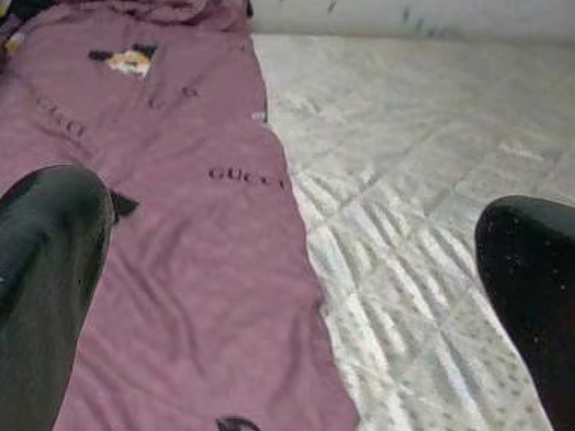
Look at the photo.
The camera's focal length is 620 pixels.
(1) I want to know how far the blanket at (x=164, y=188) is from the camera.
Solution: Roughly 739 millimeters.
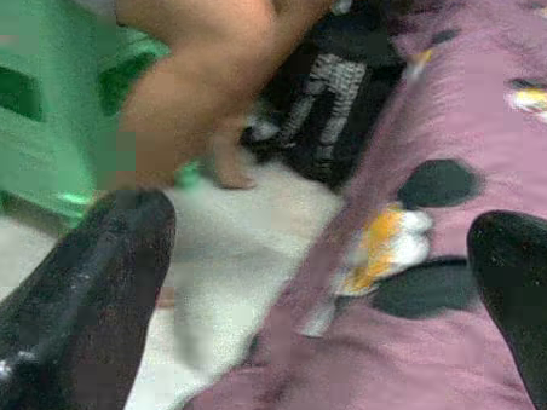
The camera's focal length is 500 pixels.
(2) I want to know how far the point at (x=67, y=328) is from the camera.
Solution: Roughly 60 millimeters.
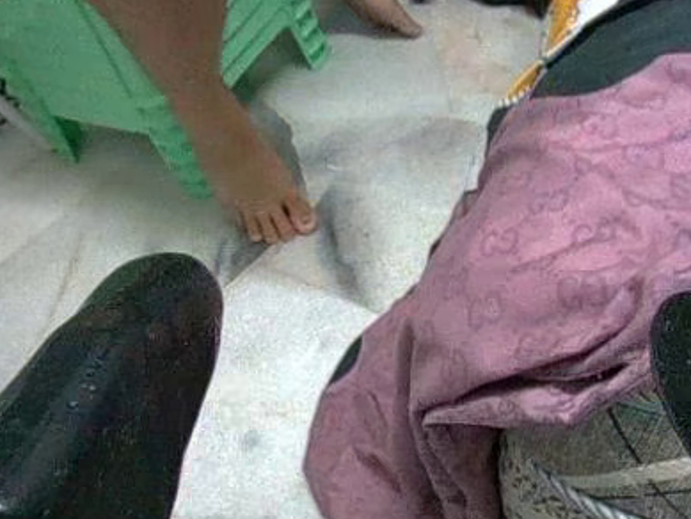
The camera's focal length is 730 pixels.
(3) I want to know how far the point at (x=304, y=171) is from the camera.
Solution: Roughly 927 millimeters.
